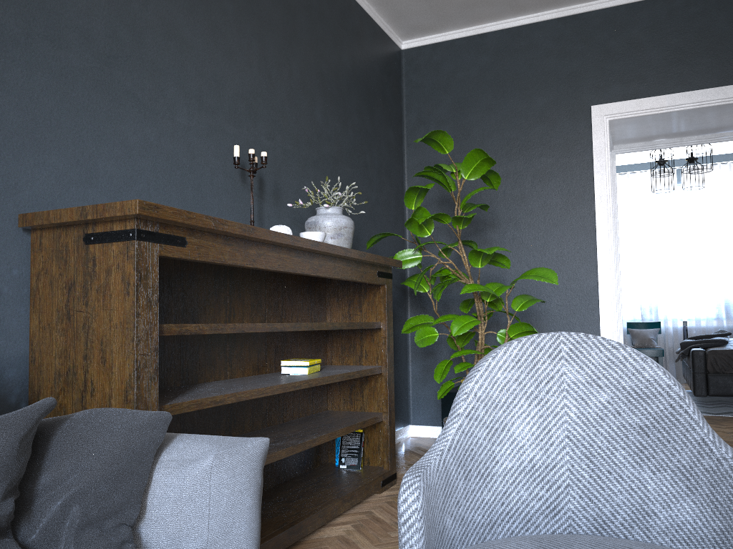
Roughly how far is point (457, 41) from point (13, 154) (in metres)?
3.64

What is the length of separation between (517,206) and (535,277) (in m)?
1.49

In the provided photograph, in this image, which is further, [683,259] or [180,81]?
[683,259]

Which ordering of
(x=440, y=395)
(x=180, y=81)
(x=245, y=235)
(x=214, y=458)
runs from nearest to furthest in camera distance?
(x=214, y=458)
(x=245, y=235)
(x=180, y=81)
(x=440, y=395)

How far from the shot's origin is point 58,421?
123 centimetres

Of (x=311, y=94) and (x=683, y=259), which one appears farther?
(x=683, y=259)

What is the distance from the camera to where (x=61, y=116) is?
2.00 metres

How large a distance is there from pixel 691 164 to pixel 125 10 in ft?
21.1

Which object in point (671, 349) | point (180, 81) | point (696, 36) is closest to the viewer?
point (180, 81)

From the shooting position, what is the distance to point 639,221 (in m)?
8.32

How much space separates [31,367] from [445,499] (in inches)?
51.1

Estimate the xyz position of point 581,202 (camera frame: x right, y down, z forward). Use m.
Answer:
(1.46, -0.56, 4.31)

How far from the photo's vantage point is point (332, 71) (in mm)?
3784

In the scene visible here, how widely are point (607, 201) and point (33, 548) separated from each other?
3938 millimetres

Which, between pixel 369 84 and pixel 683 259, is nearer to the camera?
pixel 369 84

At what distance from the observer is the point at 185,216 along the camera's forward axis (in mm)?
1810

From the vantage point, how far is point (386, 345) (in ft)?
10.7

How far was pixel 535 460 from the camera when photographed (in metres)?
1.30

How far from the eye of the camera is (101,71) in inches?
84.9

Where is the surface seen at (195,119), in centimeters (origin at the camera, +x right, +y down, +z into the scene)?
(-70, -68, 260)

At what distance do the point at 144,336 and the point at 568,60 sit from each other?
3744mm

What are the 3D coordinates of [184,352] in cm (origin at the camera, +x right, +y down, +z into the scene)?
(-69, 26, 241)

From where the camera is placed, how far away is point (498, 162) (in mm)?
4551
